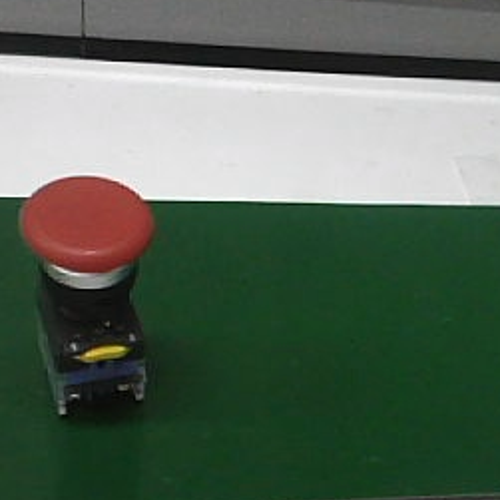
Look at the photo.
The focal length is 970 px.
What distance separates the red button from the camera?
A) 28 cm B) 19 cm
A)
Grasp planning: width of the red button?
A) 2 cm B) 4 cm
B)
